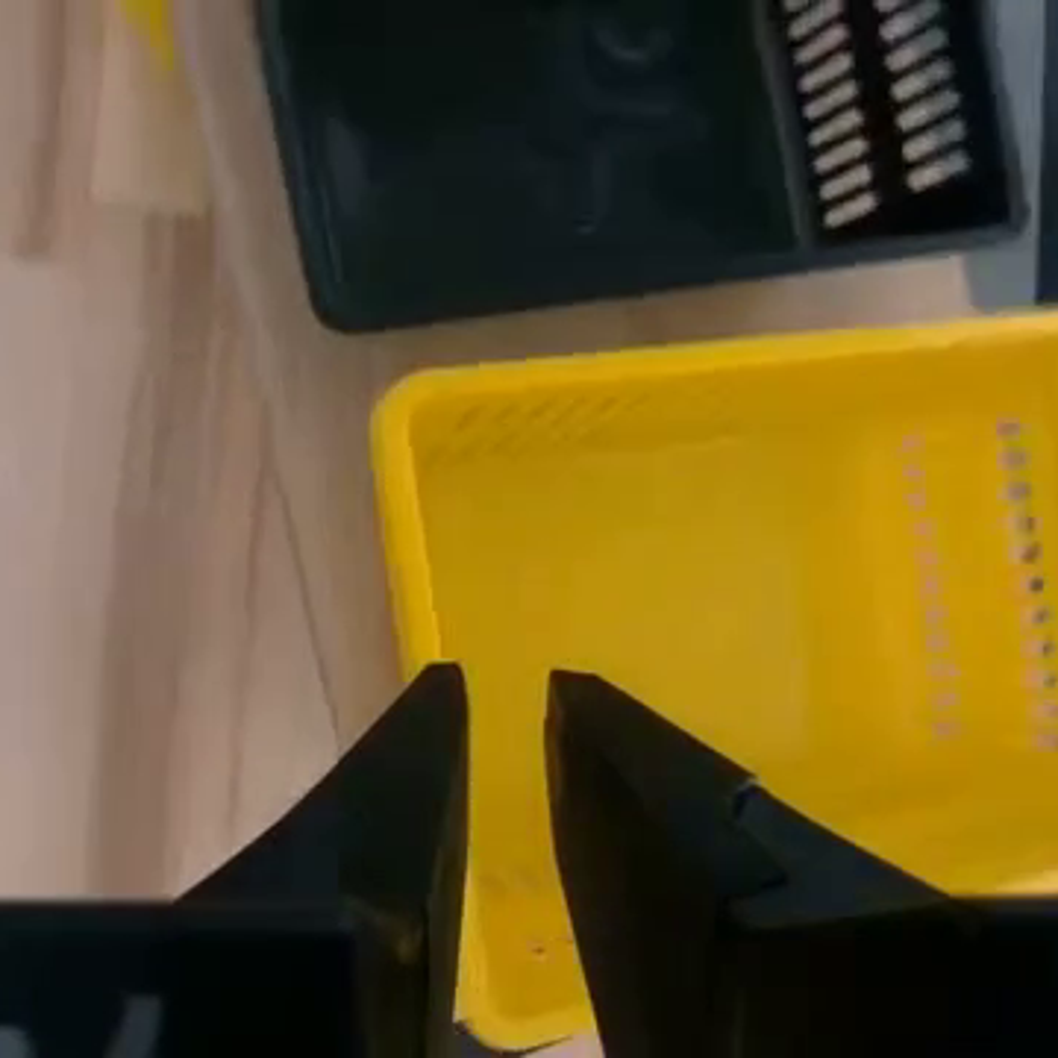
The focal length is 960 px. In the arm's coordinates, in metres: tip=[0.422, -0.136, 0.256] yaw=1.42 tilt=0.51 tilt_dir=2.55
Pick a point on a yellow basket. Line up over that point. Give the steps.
Yellow basket: at (786, 589)
Going straight down, the gripper lands at: (361, 660)
Error right in the picture: about 0.101 m
Error up in the picture: about 0.016 m
Picture right, in the arm's axes = (cos(yaw), sin(yaw)) = (cos(1.42), sin(1.42)) = (0.150, 0.989)
Picture up, in the arm's axes = (-sin(yaw), cos(yaw)) = (-0.989, 0.150)
Move = error right * picture right + error up * picture up = 0.101 * (0.150, 0.989) + 0.016 * (-0.989, 0.150) = (-0.001, 0.102) m
Goal = tip + move = (0.422, -0.136) + (-0.001, 0.102) = (0.421, -0.034) m
Distance to move = sqrt((-0.001)^2 + 0.102^2) = 0.102 m
Lined up before moving (within 0.02 m)? 0.102 >= 0.02, so no
